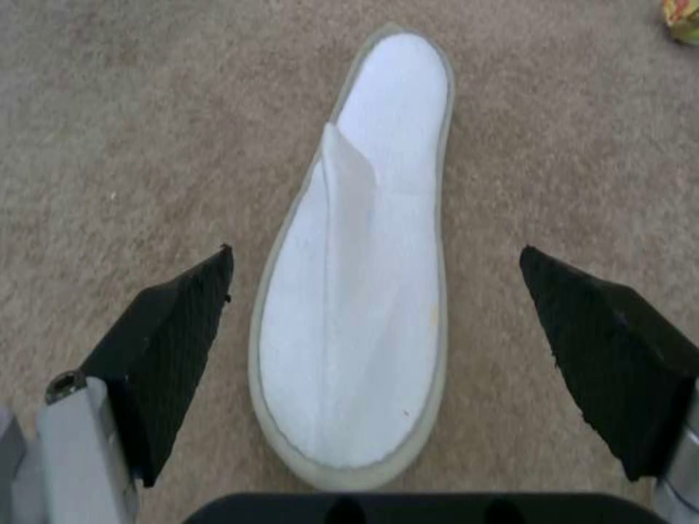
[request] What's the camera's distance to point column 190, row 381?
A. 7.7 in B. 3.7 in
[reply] B.
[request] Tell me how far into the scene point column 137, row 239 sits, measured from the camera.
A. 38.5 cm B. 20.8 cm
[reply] B.
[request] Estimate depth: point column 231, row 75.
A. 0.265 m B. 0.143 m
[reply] A.
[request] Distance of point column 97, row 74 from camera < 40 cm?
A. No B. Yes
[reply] B.
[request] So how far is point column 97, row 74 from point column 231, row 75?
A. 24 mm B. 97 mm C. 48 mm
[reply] B.
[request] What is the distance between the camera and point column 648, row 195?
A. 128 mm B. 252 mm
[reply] B.
